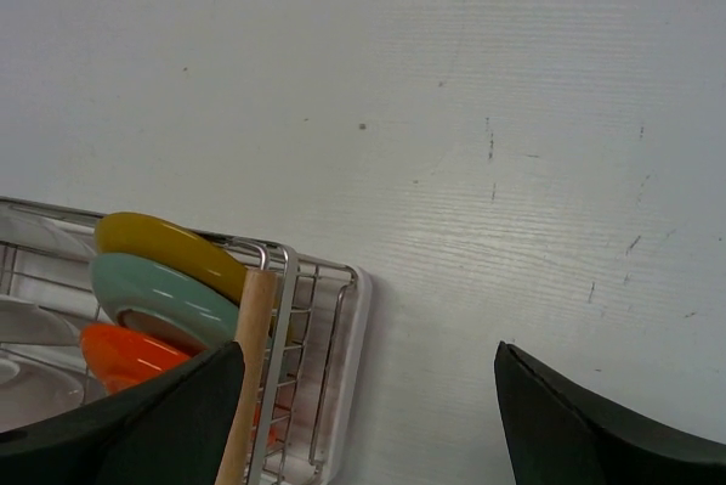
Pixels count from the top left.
Ignoring sideways offset, the yellow plate near x=143, y=236 is ahead of the fingertips along the approach axis by 12.1 cm.
Aligning the TCP with the white plate near x=26, y=322 requires a shift to the left.
To line the gripper up with the yellow plate near x=143, y=236, it needs to move 13.8 cm left.
